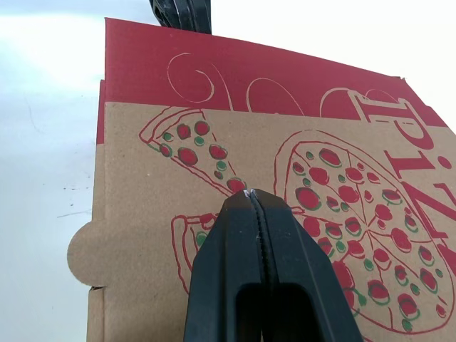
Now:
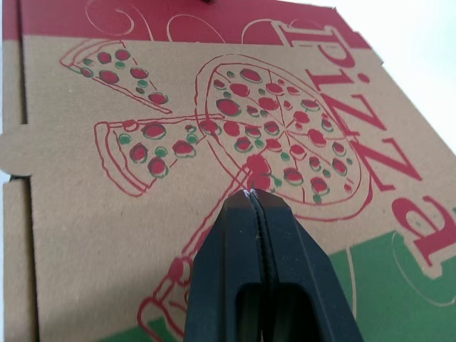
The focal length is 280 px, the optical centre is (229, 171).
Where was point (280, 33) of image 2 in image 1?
[357, 105]
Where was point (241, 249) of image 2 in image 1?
on the gripper
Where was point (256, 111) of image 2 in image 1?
[336, 204]
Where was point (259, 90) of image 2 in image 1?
[339, 176]
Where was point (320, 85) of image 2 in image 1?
[400, 171]
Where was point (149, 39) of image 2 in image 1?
[228, 108]
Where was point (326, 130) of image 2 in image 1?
[411, 229]
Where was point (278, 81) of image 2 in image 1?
[358, 165]
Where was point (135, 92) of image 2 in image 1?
[214, 177]
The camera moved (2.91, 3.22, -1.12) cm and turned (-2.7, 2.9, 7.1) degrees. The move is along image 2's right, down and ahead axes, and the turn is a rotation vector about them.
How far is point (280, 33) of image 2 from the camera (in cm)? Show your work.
In image 1: (357, 105)
Lens distortion: small
With the camera's turn undone = (357, 105) rotated by (2.7, -2.9, -7.1) degrees = (332, 78)
Disparity in x = 332 − 280 = 52 px
Pixels from centre = 332 − 229 = 103 px
Depth = (focal length × move right − pixels from centre × move ahead) ÷ disparity = (280 × 2.91 − 103 × (-1.12)) ÷ 52 = (814.8 − (-115.36)) ÷ 52 = 930.16 ÷ 52 = 17.9 cm
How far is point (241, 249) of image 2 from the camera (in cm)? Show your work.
In image 1: it moves with the camera, so can't triangulate
Estimated depth ≈ 6.8 cm
